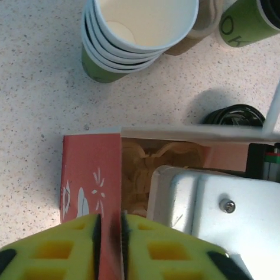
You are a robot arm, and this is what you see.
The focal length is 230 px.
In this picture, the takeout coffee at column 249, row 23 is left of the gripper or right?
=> right
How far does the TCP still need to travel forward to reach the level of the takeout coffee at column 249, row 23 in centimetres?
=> roughly 29.3 cm
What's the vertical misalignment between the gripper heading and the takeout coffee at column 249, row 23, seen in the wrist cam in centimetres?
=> up by 7.5 cm
